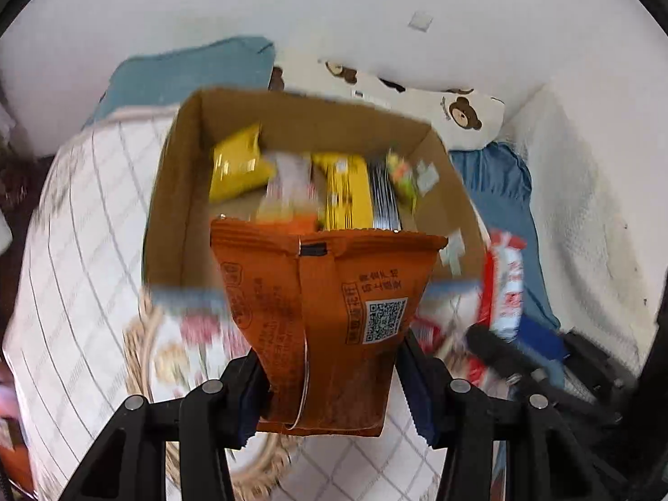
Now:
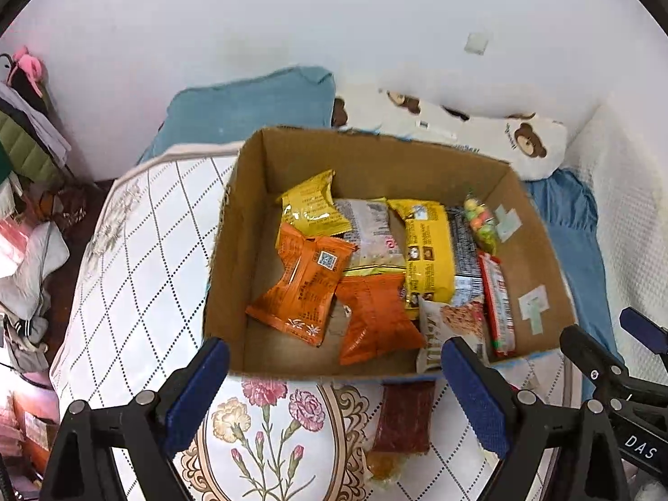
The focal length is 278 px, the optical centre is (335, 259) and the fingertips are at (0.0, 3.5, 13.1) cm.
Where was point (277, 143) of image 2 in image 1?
[212, 102]
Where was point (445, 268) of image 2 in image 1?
[363, 213]
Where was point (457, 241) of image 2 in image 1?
[376, 191]
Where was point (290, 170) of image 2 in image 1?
[222, 127]
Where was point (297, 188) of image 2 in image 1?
[228, 141]
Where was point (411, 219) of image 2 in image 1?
[333, 171]
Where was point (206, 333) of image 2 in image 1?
[144, 272]
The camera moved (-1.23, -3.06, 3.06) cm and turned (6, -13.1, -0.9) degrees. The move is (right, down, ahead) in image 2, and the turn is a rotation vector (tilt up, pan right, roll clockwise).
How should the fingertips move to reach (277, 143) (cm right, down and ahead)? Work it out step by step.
Match in image 1: (212, 102)
Lens distortion: too large to triangulate
Depth ~ 28.9 cm
Right of the camera ~ -6.5 cm
Down from the camera ~ -13.1 cm
From the fingertips = (right, down, depth) - fingertips = (-6.5, -13.1, 28.9) - (0.0, 3.5, 13.1) = (-6.5, -16.6, 15.8) cm
Is that point where the fingertips would close? no
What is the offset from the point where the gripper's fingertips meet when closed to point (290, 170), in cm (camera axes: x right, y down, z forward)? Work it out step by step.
Match in image 1: (222, 127)
Lens distortion: too large to triangulate
Depth ~ 32.6 cm
Right of the camera ~ -5.6 cm
Down from the camera ~ -10.8 cm
From the fingertips = (right, down, depth) - fingertips = (-5.6, -10.8, 32.6) - (0.0, 3.5, 13.1) = (-5.6, -14.3, 19.5) cm
Is that point where the fingertips would close? no
